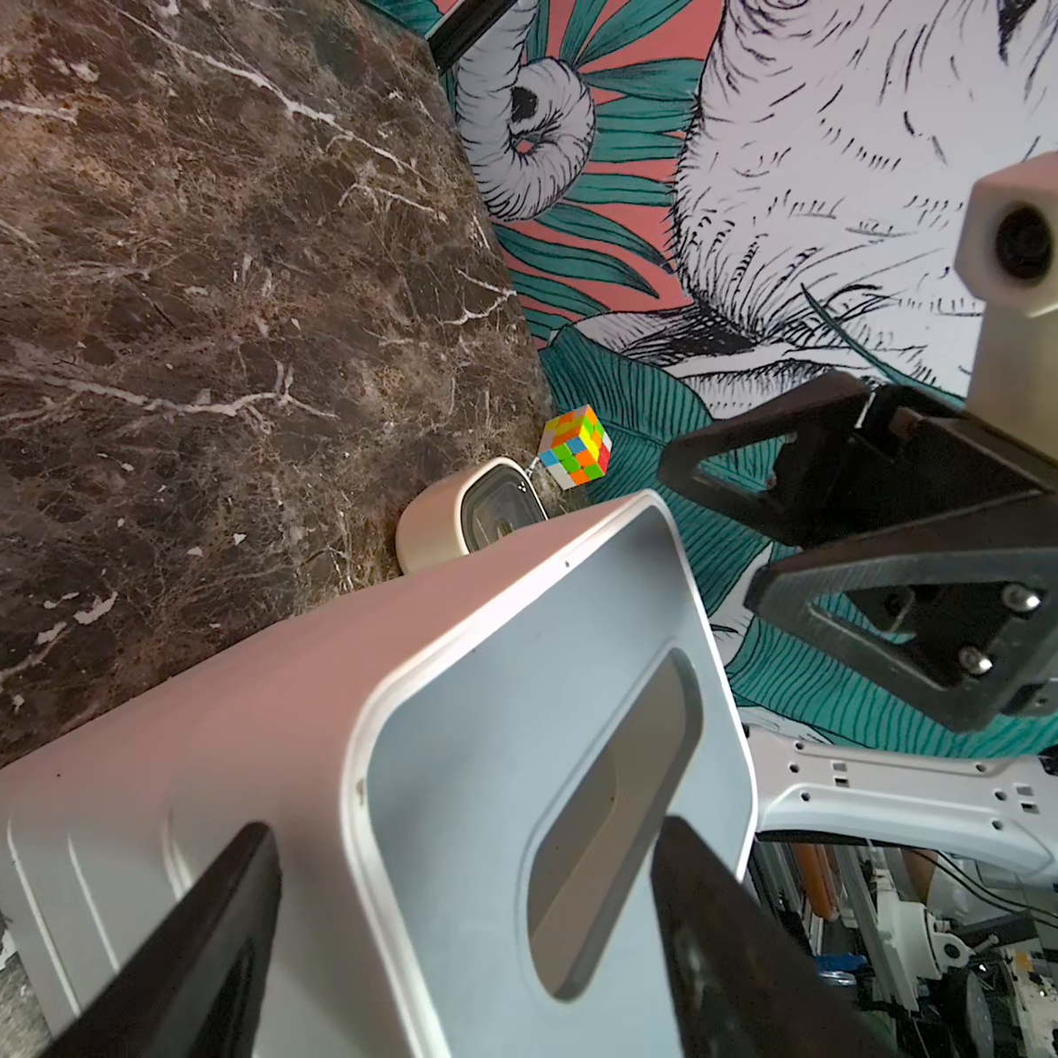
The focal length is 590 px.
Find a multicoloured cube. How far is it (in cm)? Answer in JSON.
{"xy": [577, 443], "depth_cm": 62.7}
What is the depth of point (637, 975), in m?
0.14
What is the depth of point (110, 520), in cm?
30.1
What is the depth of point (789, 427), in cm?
20.3
